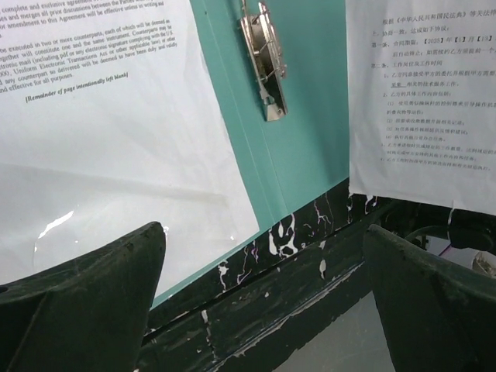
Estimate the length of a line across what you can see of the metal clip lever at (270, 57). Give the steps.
Physical size ≈ 3.1 cm
Endpoints: (252, 62), (282, 54)
Size in the image = √((282 - 252)² + (62 - 54)²) = 31 px
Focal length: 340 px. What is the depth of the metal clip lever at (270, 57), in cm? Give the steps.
Depth = focal length · physical size / size in the image = 340 · 3.1 / 31 = 34.0 cm
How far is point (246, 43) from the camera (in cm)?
30.4
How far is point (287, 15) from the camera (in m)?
0.337
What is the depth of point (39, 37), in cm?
21.3
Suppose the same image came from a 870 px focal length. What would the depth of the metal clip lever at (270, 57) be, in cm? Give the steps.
Depth = focal length · physical size / size in the image = 870 · 3.1 / 31 = 87.0 cm
